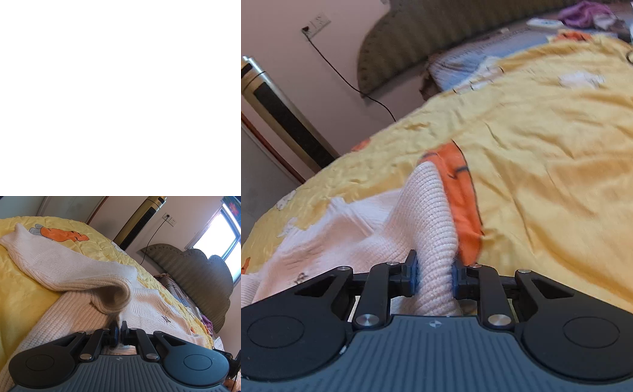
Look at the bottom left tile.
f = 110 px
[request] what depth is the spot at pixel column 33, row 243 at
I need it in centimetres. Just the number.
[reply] 15.3
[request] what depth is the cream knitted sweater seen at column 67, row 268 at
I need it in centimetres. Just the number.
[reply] 17.3
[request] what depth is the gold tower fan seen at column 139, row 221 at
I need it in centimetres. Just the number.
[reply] 67.9
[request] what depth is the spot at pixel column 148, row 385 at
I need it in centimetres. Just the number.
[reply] 3.9
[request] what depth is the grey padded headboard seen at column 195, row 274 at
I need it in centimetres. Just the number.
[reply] 117.3
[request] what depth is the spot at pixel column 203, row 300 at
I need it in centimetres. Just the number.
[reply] 130.5
